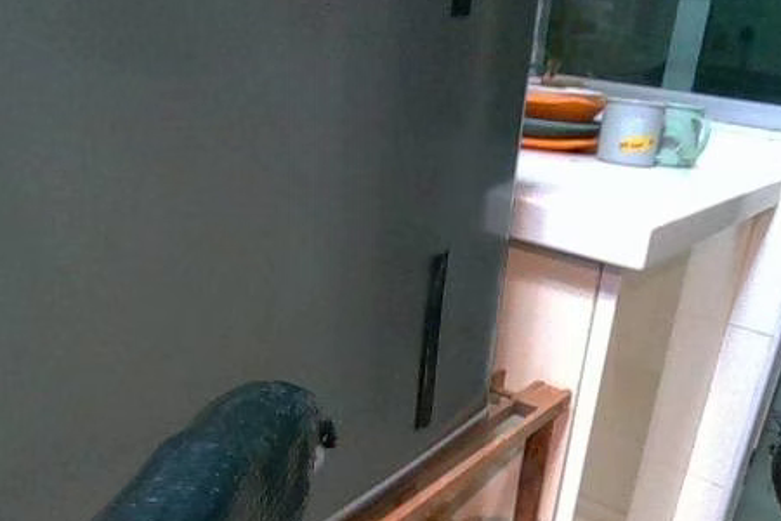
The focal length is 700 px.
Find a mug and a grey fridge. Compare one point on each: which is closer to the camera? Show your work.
Mug: at (688, 129), depth ≈ 93.2 cm
Grey fridge: at (228, 164), depth ≈ 27.2 cm
Comparison: 27.2 < 93.2
Closer to the camera: grey fridge
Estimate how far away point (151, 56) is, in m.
0.23
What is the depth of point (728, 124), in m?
1.01
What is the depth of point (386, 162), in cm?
34.8
